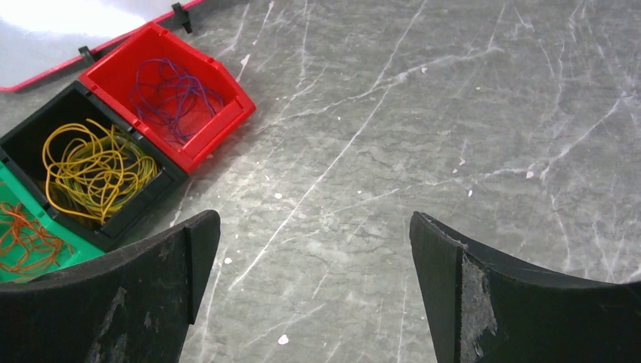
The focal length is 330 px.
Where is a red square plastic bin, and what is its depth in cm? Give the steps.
Location: (107, 79)
Edge pixels: (137, 128), (202, 52)
Span in pixels = sqrt((202 - 137)^2 + (128 - 52)^2) = 100 px
Real span ≈ 12.1 cm
Distance = focal length * real span / span in pixels = 330 * 12.1 / 100 = 39.9 cm
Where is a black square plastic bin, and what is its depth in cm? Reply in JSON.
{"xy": [76, 105], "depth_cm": 40.8}
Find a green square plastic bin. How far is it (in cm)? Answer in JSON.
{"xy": [17, 189], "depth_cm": 34.5}
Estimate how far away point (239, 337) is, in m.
0.342
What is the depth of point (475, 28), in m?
0.481
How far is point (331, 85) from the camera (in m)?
0.462
